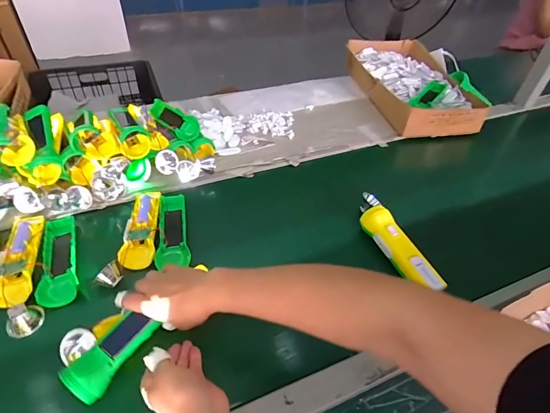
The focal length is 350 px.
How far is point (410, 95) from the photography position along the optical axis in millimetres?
838

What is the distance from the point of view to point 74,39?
7.529ft

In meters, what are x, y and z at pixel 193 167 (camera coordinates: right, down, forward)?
(-0.157, -0.074, 0.666)

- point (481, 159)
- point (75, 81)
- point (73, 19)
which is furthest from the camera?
point (73, 19)

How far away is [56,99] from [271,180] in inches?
35.66

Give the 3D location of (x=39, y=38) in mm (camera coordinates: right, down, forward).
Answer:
(-1500, -1074, 2215)

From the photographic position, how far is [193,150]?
0.690 m

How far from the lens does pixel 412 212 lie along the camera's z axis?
108.4 cm

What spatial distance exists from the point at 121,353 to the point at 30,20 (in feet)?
8.315

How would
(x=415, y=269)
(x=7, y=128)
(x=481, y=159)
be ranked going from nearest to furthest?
1. (x=415, y=269)
2. (x=7, y=128)
3. (x=481, y=159)

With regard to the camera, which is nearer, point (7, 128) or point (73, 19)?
point (7, 128)

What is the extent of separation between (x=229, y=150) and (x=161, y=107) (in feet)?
0.587

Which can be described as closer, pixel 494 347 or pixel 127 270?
pixel 494 347

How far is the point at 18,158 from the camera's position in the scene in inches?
21.48

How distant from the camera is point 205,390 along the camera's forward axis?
34.2 centimetres

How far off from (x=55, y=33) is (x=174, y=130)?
7.105 feet

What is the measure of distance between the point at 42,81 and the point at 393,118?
1116 millimetres

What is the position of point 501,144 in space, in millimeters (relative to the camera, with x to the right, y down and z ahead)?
(619, -168, 947)

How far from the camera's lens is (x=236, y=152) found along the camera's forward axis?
74.8 centimetres

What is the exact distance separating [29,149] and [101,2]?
7.073 ft

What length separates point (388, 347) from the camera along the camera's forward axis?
0.291 metres

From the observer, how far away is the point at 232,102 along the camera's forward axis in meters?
0.897

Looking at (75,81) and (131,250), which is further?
(75,81)
